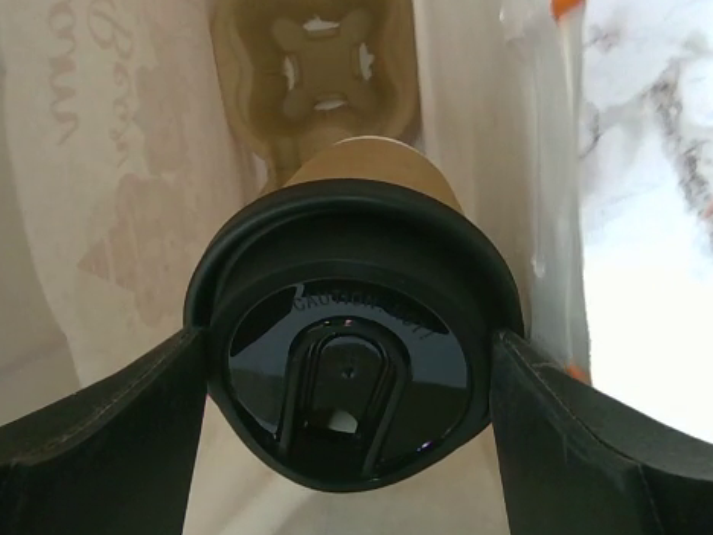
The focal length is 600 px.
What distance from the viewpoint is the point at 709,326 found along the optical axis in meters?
0.318

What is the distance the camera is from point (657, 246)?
32.2 cm

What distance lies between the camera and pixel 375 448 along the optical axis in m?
0.154

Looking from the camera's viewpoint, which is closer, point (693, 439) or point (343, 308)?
point (693, 439)

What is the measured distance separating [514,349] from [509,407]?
1.2cm

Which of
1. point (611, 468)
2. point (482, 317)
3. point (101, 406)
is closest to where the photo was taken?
point (611, 468)

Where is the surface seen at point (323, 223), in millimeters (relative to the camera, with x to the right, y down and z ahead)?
(-8, -10, 139)

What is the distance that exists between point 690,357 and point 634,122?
134 mm

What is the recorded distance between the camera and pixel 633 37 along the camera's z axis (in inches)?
12.01

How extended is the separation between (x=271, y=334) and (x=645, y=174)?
0.256 meters

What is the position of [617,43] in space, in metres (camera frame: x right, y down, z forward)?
(0.138, -0.119, 0.309)

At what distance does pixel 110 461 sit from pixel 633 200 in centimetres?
30.6

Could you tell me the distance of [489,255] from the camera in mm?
141

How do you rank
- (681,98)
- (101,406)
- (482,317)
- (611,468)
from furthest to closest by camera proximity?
(681,98) > (482,317) > (101,406) > (611,468)

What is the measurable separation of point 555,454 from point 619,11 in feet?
0.942

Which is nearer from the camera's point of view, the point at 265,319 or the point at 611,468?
the point at 611,468

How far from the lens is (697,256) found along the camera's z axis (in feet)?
1.029

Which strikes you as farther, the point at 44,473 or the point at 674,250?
the point at 674,250

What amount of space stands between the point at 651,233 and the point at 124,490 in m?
0.306

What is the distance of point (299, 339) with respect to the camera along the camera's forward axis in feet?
0.467

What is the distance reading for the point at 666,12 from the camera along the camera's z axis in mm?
296

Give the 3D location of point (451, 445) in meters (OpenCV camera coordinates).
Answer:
(0.025, 0.046, 0.153)

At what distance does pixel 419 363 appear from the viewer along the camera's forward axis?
14.4cm
